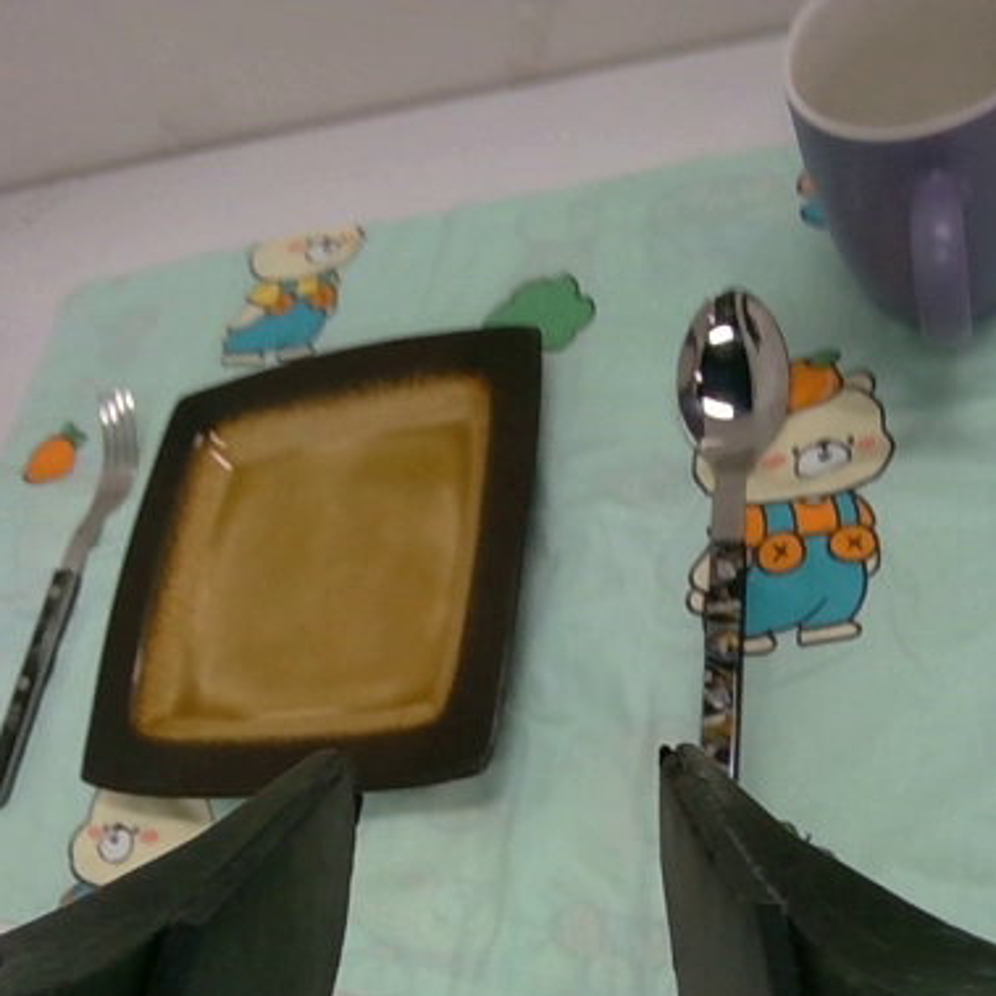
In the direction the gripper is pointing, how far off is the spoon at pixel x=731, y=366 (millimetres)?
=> 232
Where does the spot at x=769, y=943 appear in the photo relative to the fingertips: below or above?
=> below
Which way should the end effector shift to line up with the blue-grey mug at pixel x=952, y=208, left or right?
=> right
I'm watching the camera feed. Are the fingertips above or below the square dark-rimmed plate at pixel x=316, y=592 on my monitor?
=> below
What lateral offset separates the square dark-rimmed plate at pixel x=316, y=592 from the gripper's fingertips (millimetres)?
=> left by 87
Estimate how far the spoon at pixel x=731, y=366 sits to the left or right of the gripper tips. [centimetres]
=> right by 7.5
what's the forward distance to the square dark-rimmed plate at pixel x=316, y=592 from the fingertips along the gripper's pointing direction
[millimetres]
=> 211
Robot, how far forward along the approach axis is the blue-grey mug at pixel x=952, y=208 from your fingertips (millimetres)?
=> 192
